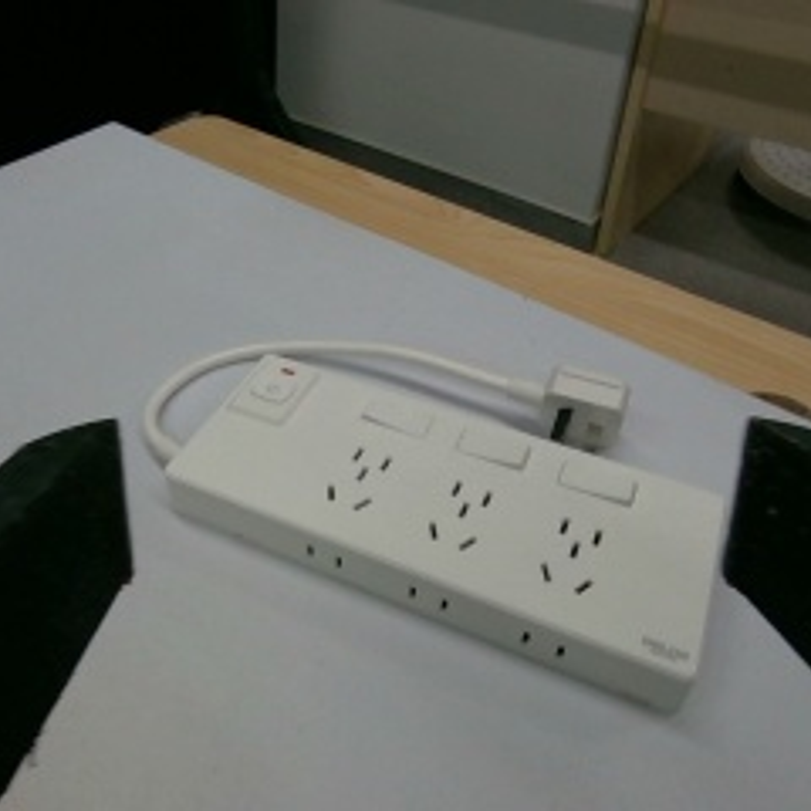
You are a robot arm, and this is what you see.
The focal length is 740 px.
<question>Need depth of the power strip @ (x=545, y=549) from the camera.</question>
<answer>approx. 27.3 centimeters</answer>
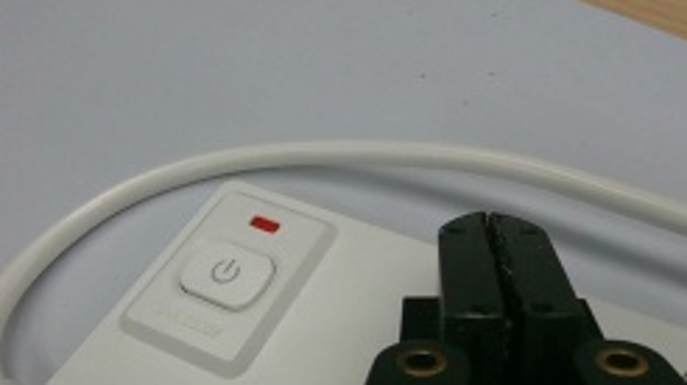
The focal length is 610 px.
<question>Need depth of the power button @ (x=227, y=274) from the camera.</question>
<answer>approx. 11.9 centimeters</answer>
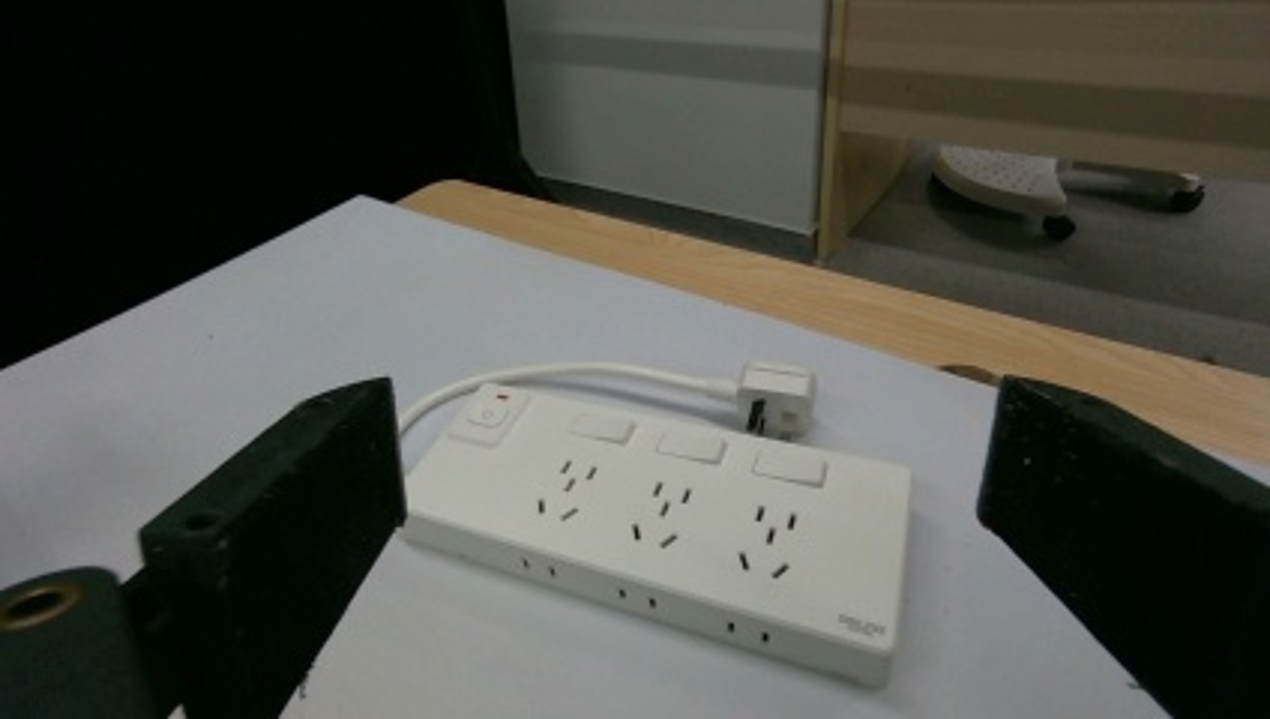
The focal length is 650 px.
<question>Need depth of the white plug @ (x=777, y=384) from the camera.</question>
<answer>approx. 30.6 centimeters</answer>
